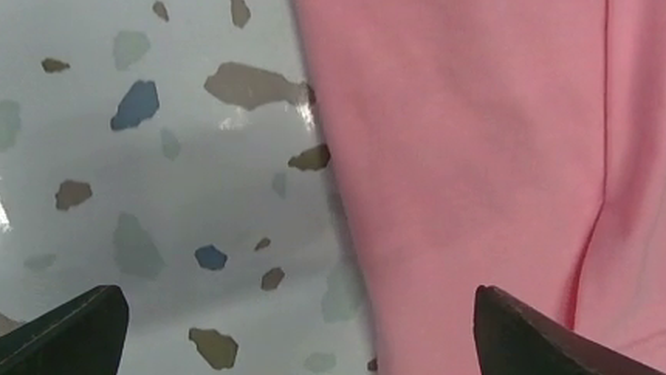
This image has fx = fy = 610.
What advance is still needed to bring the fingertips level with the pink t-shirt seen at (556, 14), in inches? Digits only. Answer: 3.4
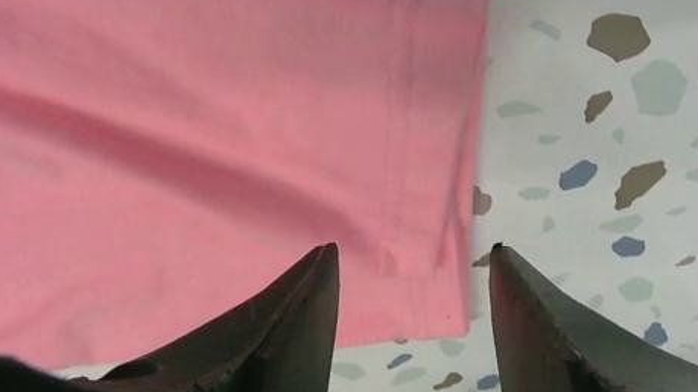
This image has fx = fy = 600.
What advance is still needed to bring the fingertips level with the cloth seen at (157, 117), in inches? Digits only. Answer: 2.5
